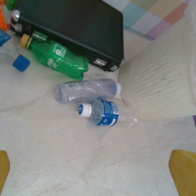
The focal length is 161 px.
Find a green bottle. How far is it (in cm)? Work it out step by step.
Pixel: (59, 59)
Opposite edges: (21, 39), (86, 71)
Span in pixels = sqrt((86 - 21)**2 + (71 - 39)**2) = 72 px
True span ~ 15.8 cm
Depth = focal length * true span / span in pixels = 161 * 15.8 / 72 = 35.3 cm
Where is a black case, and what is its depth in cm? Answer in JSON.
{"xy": [70, 24], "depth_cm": 38.8}
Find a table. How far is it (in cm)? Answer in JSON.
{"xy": [61, 155], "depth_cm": 34.8}
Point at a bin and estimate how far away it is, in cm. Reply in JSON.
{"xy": [155, 81], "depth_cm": 37.9}
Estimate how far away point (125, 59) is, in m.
0.558
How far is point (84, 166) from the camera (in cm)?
36.6
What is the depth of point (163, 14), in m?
0.603
